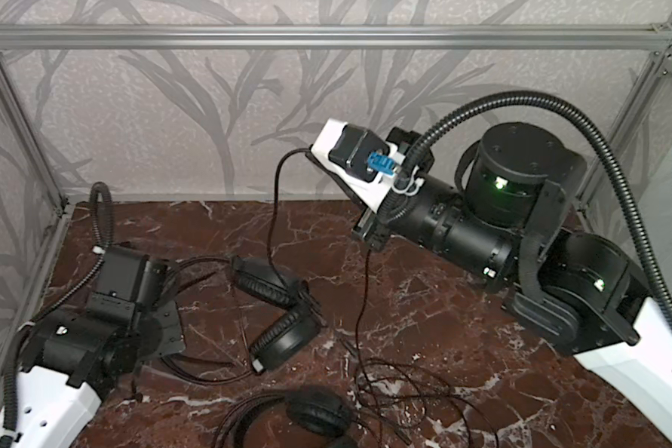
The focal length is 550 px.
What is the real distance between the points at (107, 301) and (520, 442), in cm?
69.3
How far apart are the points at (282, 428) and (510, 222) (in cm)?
62.8
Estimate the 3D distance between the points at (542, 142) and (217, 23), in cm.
73.3
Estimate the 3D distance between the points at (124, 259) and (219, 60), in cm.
58.4
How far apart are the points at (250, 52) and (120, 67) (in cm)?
24.4
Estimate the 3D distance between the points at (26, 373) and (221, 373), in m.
0.52
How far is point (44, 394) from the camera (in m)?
0.47
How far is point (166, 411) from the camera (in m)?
0.93
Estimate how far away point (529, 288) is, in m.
0.40
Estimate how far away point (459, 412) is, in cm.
92.2
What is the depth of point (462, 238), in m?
0.44
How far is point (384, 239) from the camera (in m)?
0.50
